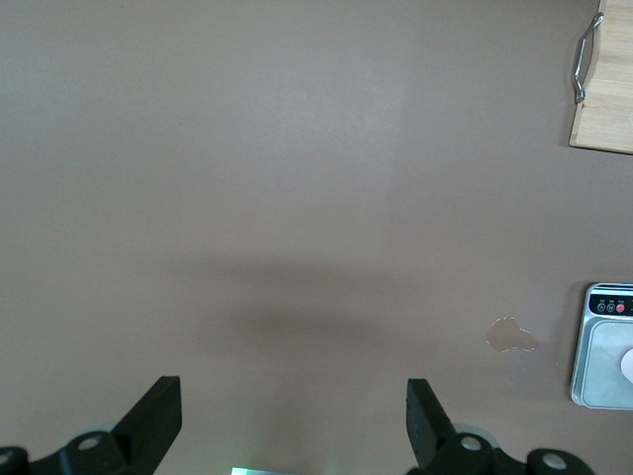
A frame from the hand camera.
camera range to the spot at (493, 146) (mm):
559
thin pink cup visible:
false
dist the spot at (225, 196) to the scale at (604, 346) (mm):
617
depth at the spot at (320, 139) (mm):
559
